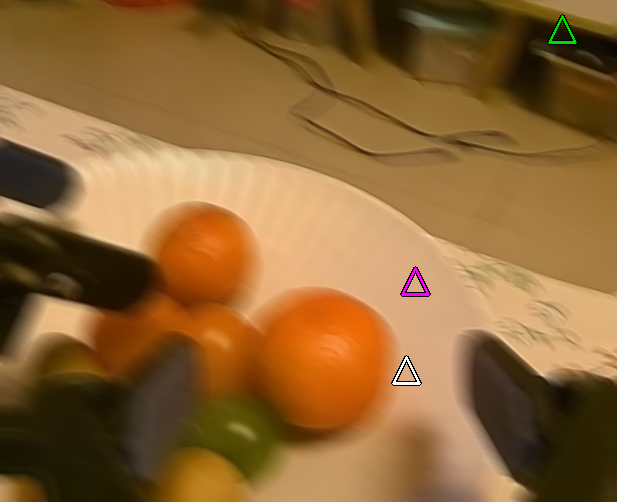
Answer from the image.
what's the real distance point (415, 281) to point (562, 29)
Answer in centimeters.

92.2 cm

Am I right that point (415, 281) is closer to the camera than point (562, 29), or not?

yes

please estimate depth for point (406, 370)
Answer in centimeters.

21.5 cm

